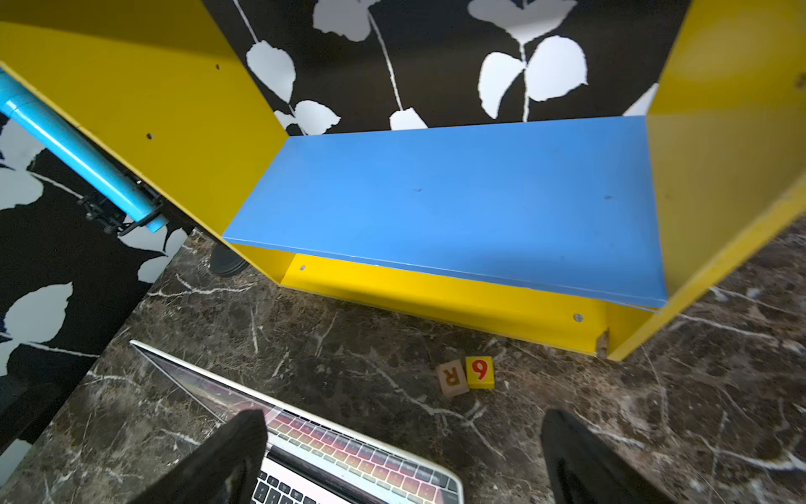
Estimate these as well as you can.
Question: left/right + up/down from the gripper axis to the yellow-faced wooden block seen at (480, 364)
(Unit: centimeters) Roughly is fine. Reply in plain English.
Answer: You'd move 9 cm to the right and 16 cm down.

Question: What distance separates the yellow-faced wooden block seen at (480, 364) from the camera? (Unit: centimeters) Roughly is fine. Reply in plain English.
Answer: 33 cm or so.

